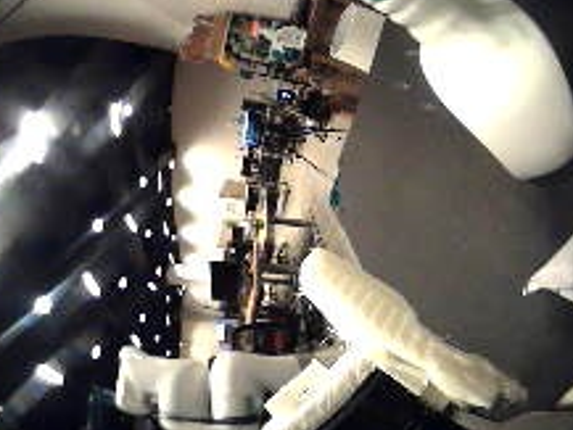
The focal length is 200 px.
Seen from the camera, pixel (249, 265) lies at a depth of 2.319 metres.
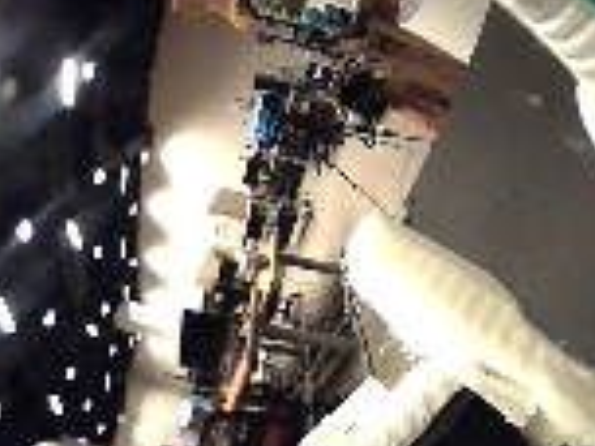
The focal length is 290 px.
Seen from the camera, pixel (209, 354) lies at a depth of 2.238 metres.
